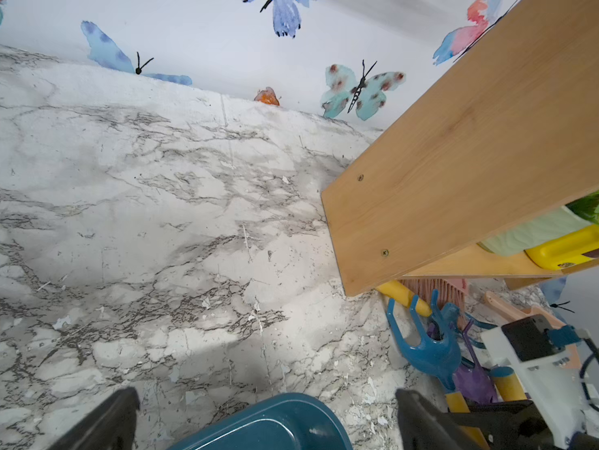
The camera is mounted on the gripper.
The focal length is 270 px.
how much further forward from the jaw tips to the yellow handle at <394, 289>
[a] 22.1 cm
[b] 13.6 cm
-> a
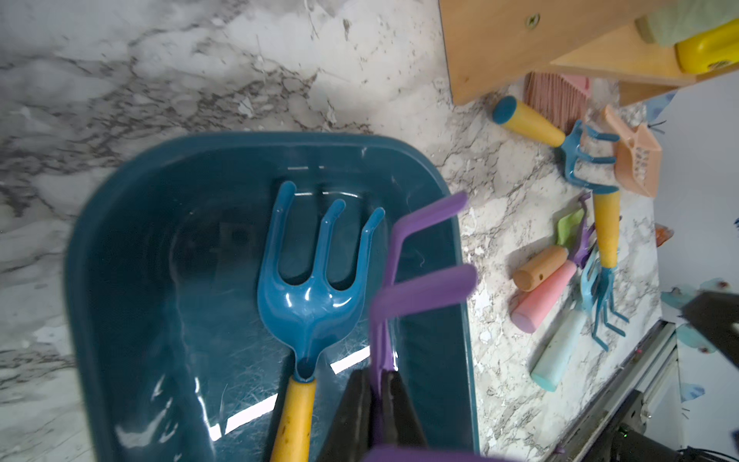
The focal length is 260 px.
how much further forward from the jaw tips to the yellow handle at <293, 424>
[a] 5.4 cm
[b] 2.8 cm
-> b
